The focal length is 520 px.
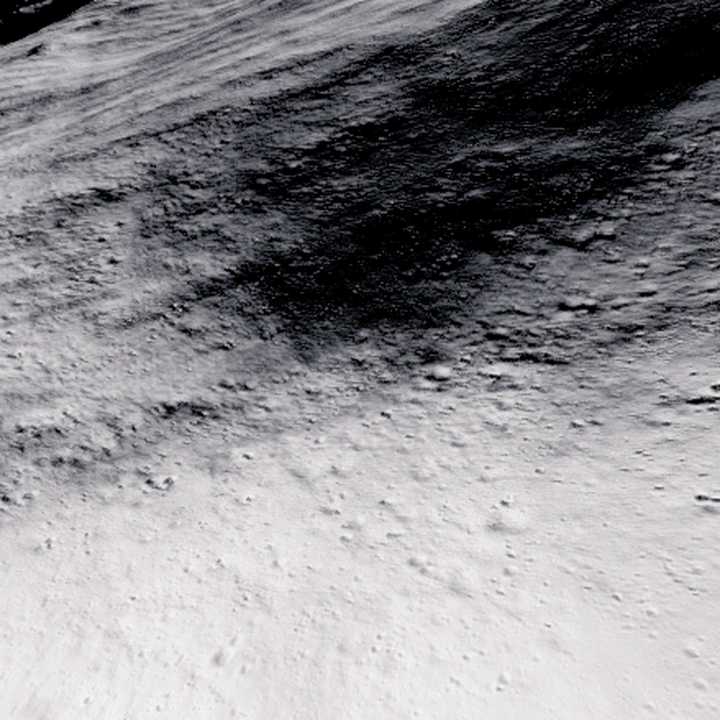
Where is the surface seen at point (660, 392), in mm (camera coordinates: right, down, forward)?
(13753, 1434, 23106)

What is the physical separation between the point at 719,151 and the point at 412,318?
2375 centimetres

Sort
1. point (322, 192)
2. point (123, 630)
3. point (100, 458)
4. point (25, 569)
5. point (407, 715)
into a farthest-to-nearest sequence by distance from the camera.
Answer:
1. point (322, 192)
2. point (100, 458)
3. point (25, 569)
4. point (123, 630)
5. point (407, 715)

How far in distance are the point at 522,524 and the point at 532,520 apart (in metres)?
0.41

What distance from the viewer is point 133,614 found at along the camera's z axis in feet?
78.0

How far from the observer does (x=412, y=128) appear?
52.9 m

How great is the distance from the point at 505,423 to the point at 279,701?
15.0 m

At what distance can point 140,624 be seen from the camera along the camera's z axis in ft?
75.7

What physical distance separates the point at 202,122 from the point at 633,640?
79109mm

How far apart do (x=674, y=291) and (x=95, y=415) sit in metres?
36.7

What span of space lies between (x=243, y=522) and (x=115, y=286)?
30.9 meters

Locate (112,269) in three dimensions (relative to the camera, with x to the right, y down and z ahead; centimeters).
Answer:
(-2313, -885, 5125)

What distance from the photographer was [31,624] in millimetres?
24948

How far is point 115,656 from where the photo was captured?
21.7 metres

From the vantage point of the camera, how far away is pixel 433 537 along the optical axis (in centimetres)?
2195

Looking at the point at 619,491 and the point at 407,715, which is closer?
the point at 407,715

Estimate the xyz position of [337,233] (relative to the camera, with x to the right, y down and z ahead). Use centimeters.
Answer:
(-191, -1146, 4623)

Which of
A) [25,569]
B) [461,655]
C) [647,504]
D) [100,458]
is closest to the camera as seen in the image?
[461,655]

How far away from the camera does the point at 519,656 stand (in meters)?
16.1

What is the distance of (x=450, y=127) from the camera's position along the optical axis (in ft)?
164

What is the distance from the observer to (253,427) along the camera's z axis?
113 feet

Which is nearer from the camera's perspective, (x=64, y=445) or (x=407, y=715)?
(x=407, y=715)

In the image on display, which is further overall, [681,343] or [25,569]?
[25,569]
